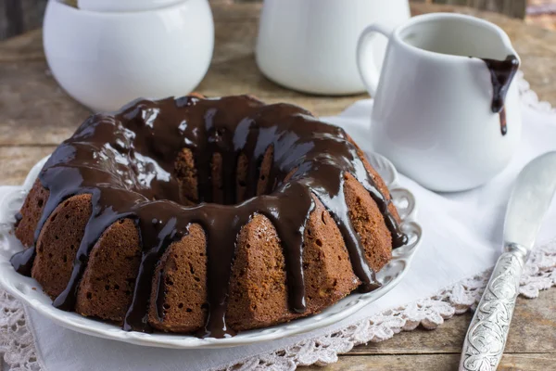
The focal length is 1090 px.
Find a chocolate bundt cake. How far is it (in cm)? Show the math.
Position in the image: (206, 218)
Opposite edges: (17, 223), (395, 210)
Span in pixels = √((395 - 17)² + (223 - 210)²) = 378 px
Actual span ≈ 19.1 cm
Depth = focal length · actual span / span in pixels = 1090 · 19.1 / 378 = 55.1 cm
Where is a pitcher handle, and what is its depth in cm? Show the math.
Position in the image: (367, 57)
Opposite edges: (369, 93), (372, 24)
Span in pixels = √((372 - 369)² + (93 - 24)²) = 69 px
Actual span ≈ 4.6 cm
Depth = focal length · actual span / span in pixels = 1090 · 4.6 / 69 = 72.7 cm
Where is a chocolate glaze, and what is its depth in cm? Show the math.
Position in the image: (158, 201)
Opposite edges: (50, 193), (375, 185)
Span in pixels = √((375 - 50)² + (193 - 185)²) = 325 px
Actual span ≈ 17.4 cm
Depth = focal length · actual span / span in pixels = 1090 · 17.4 / 325 = 58.4 cm
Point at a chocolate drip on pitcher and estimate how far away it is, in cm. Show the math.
Position in the image: (501, 84)
Opposite edges: (502, 134), (506, 57)
Span in pixels = √((506 - 502)² + (134 - 57)²) = 77 px
Actual span ≈ 4.5 cm
Depth = focal length · actual span / span in pixels = 1090 · 4.5 / 77 = 63.7 cm
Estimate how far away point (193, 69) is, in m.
0.767
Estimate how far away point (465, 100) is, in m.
0.640
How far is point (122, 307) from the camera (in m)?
0.536
